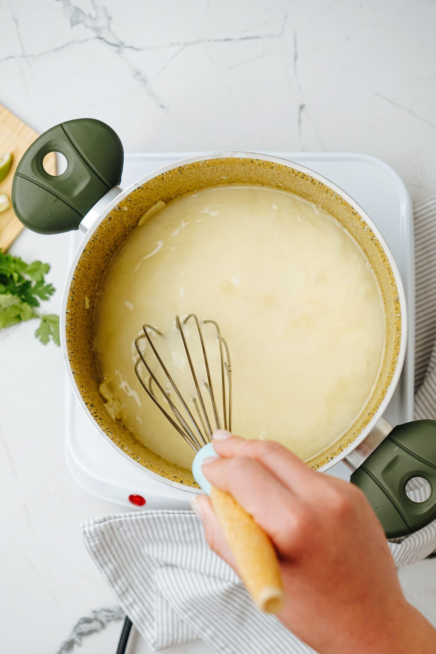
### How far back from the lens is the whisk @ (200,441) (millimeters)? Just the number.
510

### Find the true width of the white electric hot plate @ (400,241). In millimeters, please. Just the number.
279

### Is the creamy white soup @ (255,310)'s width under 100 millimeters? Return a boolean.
false

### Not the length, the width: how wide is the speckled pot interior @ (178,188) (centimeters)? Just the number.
22.4

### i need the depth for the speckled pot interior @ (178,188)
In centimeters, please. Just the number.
49.8

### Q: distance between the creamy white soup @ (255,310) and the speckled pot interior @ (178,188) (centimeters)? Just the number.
10.4

